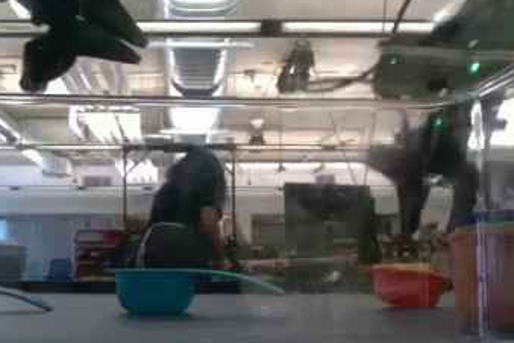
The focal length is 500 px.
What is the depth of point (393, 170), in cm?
51.2
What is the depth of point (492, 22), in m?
0.49
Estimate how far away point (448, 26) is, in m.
0.51
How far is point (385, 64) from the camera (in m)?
0.56
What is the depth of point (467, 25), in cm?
50.1
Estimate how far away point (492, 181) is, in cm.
55.4
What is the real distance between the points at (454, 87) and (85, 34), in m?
0.38
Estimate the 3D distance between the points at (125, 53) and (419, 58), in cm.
31.7
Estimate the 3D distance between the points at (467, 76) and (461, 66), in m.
0.01
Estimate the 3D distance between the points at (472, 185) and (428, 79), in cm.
13.9
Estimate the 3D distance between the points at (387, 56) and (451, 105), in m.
0.09
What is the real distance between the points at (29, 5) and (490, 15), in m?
0.45
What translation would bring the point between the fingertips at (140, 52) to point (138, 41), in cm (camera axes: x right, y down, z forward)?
0.0, -0.5, -1.4
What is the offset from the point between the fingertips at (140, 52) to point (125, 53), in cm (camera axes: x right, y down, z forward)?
-1.5, 0.1, 0.3
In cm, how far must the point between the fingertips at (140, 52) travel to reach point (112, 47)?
2.7
